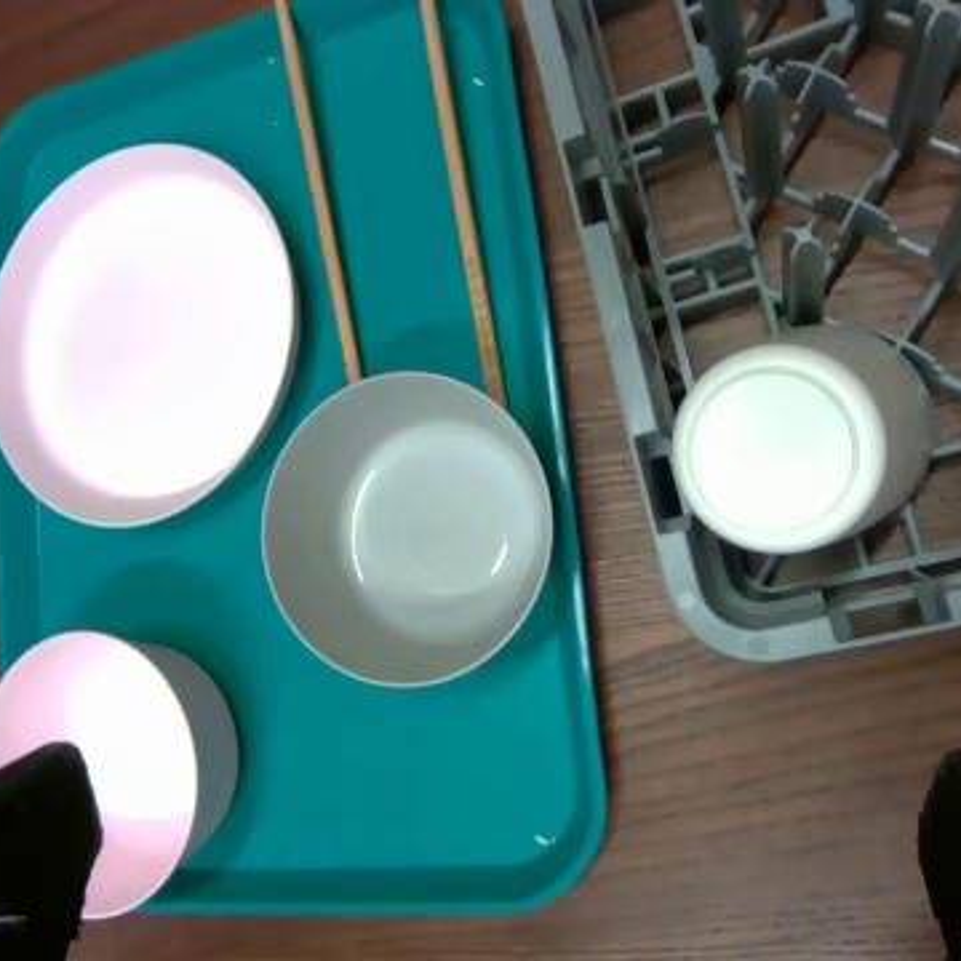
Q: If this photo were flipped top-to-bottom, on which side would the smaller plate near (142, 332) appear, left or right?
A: left
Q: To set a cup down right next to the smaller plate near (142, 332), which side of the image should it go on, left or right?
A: left
